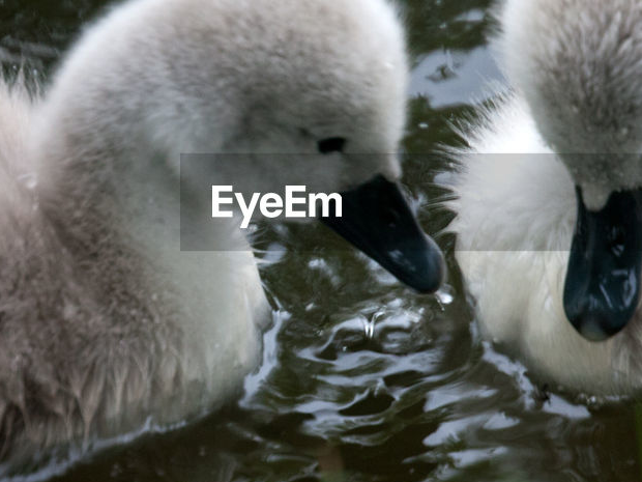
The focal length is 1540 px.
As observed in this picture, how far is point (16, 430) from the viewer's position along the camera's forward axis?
323 cm

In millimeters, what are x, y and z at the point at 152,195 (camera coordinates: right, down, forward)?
(-352, -96, 3243)

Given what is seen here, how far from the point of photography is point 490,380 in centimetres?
359

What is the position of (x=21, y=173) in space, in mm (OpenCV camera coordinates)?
(-637, -144, 3303)

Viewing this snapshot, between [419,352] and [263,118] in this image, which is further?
[419,352]

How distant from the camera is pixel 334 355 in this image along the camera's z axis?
3701mm

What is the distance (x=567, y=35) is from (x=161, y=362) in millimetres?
1120

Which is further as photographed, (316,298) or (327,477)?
(316,298)

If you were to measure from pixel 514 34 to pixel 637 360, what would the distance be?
798mm

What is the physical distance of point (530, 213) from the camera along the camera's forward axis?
348cm

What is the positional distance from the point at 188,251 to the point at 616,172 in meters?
0.93

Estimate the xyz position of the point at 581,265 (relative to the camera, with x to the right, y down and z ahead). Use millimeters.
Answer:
(546, 52, 3218)

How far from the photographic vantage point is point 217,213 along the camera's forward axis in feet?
11.0

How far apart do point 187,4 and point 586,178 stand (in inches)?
34.4

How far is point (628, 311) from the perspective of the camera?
3165 millimetres

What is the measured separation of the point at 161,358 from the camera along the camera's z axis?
3.32 m

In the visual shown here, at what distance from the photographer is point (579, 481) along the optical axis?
3246 millimetres

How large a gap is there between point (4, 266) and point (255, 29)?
705 mm

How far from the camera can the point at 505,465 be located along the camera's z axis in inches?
130

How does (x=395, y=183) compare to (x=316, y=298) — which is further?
(x=316, y=298)

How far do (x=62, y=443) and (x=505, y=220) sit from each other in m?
1.11
